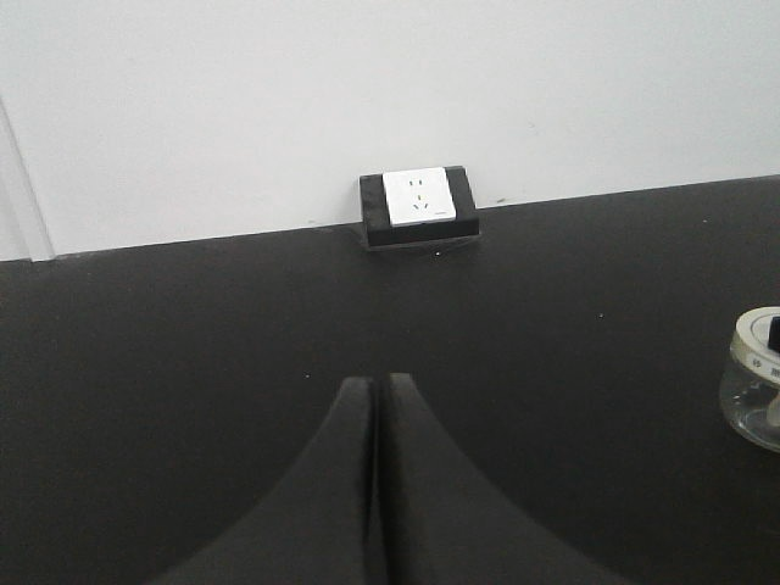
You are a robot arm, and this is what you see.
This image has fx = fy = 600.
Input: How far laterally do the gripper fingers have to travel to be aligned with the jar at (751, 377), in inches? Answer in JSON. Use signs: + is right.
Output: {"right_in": 10}
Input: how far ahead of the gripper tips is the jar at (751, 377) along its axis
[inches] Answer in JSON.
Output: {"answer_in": 10}
